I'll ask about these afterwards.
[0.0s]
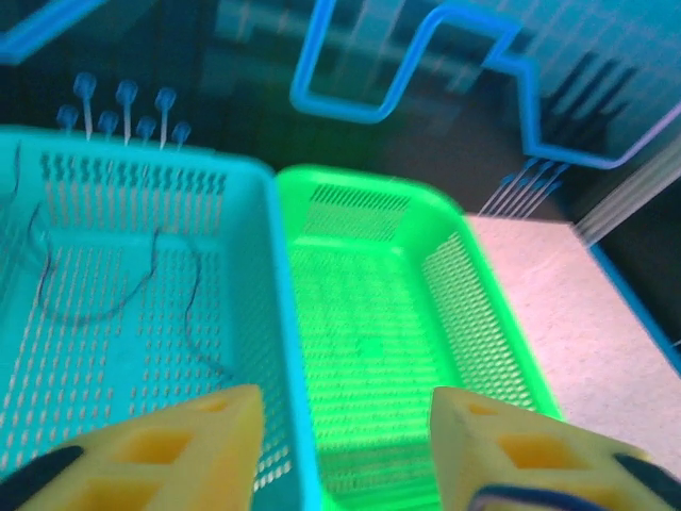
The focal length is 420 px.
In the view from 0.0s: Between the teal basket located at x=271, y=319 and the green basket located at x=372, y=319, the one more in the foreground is the teal basket.
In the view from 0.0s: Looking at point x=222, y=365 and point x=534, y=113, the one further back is point x=534, y=113.
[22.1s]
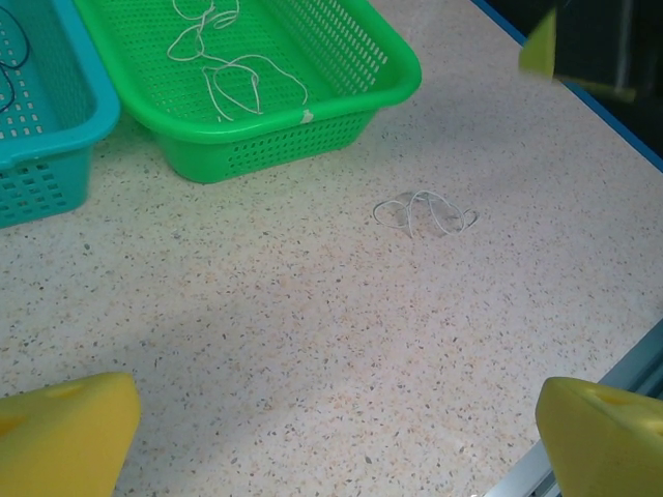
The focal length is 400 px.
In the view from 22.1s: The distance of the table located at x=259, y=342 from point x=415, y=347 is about 0.125 m.
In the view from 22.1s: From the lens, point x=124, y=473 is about 0.233 m away.
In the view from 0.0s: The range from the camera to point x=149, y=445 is 0.071 m.
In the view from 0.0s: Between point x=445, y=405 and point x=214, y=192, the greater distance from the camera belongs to point x=214, y=192.
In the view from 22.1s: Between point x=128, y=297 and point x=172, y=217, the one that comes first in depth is point x=128, y=297.
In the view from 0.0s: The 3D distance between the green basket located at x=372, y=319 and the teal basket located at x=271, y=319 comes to 0.181 m.
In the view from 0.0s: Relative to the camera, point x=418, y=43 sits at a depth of 0.452 m.
